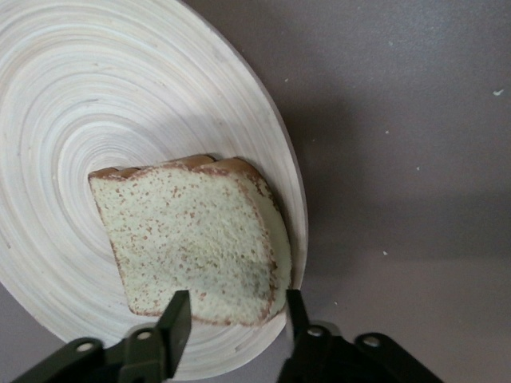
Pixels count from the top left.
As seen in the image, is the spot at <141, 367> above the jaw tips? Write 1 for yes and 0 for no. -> 0.
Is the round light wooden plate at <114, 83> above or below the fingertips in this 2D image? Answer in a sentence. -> The round light wooden plate at <114, 83> appears above the fingertips in the 2D image.
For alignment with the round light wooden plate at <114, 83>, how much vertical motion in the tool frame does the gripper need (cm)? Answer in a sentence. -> Relative to where the jaws point in the wrist view, the round light wooden plate at <114, 83> is 12.6 cm up.
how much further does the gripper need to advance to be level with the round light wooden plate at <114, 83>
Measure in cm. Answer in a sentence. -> The axial distance from the jaws to the round light wooden plate at <114, 83> is 5.0 cm.
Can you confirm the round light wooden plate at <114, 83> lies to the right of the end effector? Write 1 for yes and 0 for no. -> 0
